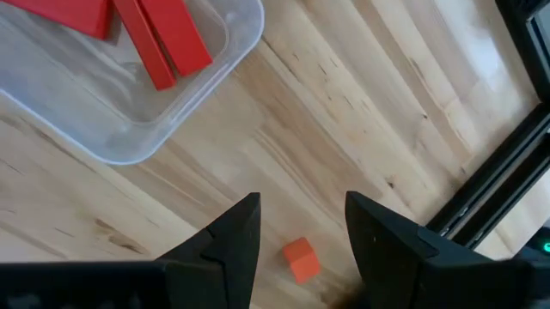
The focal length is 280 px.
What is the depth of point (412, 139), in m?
0.328
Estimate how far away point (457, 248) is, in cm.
6.2
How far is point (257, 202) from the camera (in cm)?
9.6
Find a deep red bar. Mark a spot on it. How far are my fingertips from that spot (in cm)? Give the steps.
Where the fingertips would meet: at (307, 202), depth ≈ 10.9 cm
Deep red bar: at (184, 56), depth ≈ 22.0 cm
Forward = object depth − fingertip depth = 22.0 − 10.9 = 11.1 cm
Right of the fingertips ≈ -8.7 cm
Down from the fingertips ≈ -9.7 cm
Total distance = √(forward² + right² + down²) = √(11.1² + (-8.7)² + (-9.7)²) = 17.1 cm
